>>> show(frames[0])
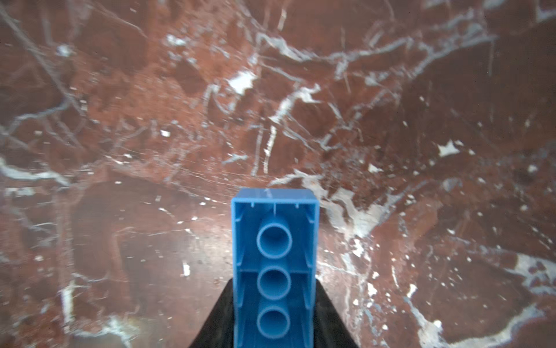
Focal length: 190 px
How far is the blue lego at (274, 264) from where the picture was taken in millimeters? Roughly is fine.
75 millimeters
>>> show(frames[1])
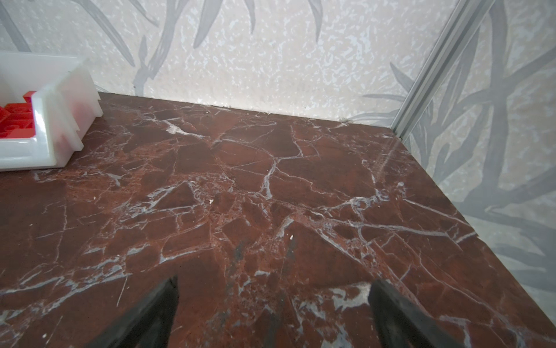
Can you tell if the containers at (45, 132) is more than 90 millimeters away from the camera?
Yes
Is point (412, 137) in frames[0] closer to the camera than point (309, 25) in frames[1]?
Yes
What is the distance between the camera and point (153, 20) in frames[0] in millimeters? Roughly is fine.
165 millimeters
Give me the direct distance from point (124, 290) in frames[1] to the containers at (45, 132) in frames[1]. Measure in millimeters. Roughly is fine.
181 millimeters
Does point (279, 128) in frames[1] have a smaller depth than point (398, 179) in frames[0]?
No
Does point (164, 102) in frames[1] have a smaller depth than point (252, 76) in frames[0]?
No
